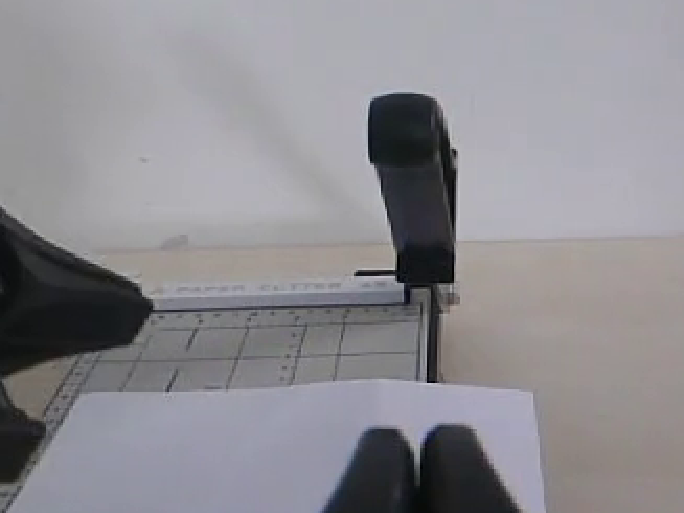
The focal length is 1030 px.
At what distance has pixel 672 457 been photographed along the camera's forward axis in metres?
0.47

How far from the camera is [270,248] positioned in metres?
0.72

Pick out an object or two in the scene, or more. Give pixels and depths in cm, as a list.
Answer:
- cutter blade [411,185]: 27.8 cm

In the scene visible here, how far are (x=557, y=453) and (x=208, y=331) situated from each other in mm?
188

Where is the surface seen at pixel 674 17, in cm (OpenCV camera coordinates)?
(20.1, -14.4, 60.8)

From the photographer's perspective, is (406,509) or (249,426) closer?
(406,509)

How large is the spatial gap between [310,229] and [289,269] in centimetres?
4.0

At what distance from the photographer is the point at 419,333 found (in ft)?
1.71

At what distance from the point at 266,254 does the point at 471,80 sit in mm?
184

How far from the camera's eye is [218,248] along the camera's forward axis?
0.73m

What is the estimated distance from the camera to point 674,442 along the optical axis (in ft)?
1.58

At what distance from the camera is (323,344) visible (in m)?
0.52

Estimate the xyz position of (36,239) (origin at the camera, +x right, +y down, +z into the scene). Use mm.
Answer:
(-107, -6, 375)

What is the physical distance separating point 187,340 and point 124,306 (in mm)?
141

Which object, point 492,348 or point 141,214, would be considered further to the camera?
point 141,214

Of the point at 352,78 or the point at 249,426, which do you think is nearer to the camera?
the point at 249,426

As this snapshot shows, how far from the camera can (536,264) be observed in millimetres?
659

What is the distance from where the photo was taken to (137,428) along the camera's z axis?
0.47 meters
